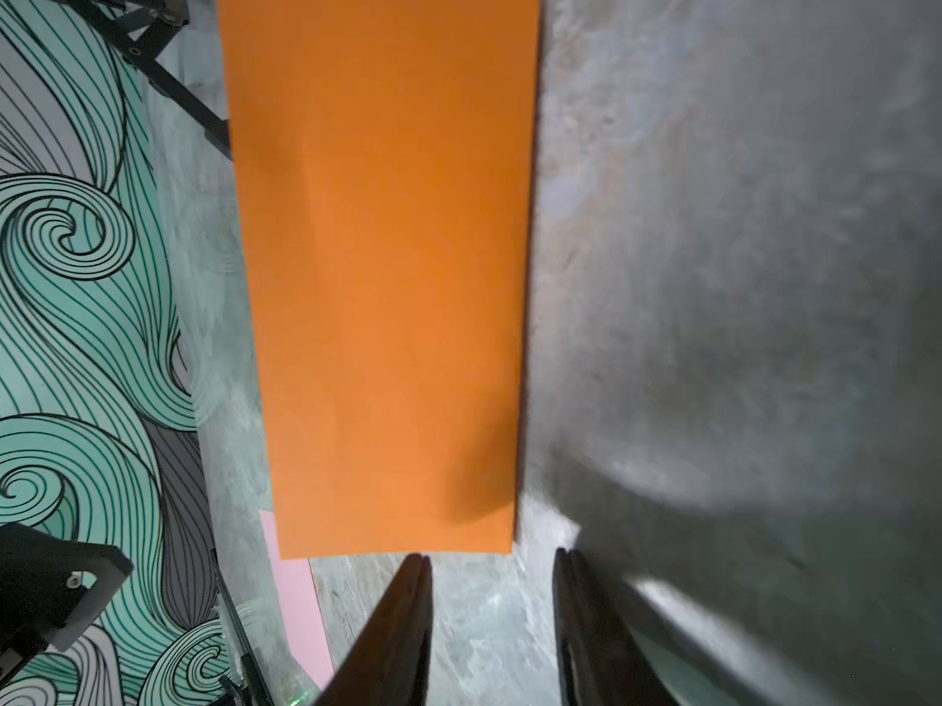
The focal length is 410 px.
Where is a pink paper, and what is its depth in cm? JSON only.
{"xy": [308, 646], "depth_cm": 28.7}
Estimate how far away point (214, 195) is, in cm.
28.7
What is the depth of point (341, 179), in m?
0.093
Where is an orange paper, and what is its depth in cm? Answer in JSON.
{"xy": [380, 103], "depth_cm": 8.8}
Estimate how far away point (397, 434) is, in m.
0.105
